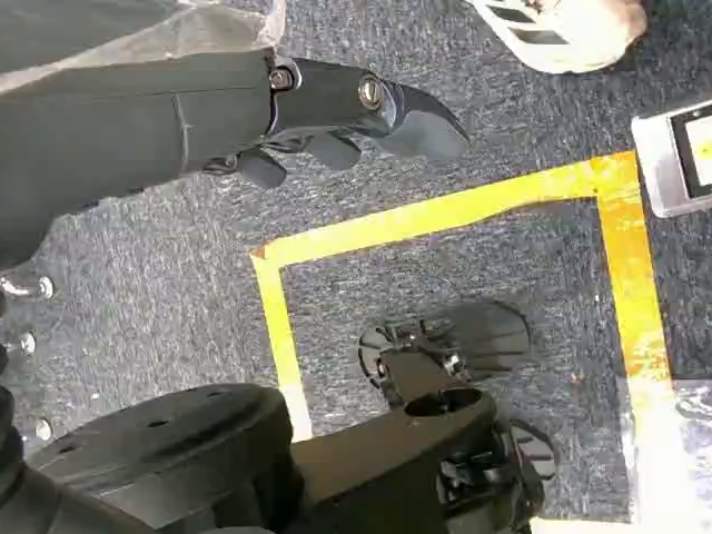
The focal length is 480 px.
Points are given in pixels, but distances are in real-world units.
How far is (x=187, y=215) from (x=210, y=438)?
0.733 meters

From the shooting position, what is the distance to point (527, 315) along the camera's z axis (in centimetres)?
61.7

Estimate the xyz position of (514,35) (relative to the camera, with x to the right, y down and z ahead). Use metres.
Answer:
(0.180, -0.264, 0.551)

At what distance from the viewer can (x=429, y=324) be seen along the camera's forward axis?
663 mm

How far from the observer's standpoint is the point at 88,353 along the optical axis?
0.985m

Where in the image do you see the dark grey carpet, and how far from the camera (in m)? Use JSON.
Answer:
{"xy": [474, 100], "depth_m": 0.612}

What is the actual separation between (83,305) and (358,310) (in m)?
0.631

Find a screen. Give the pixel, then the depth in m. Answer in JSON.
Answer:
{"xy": [710, 150], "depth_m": 0.523}

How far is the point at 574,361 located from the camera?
0.601 m

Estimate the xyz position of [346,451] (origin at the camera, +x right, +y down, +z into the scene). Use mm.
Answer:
(-5, 91, 235)

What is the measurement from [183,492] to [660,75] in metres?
0.615

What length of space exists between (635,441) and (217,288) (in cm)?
65.1

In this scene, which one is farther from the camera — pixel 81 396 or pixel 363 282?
pixel 81 396

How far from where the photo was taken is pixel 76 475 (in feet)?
0.478

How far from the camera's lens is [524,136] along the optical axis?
1.948ft

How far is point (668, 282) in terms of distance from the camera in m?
0.553

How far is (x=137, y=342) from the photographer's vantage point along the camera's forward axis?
0.919 m

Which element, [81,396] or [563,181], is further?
[81,396]

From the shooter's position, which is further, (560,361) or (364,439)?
(560,361)
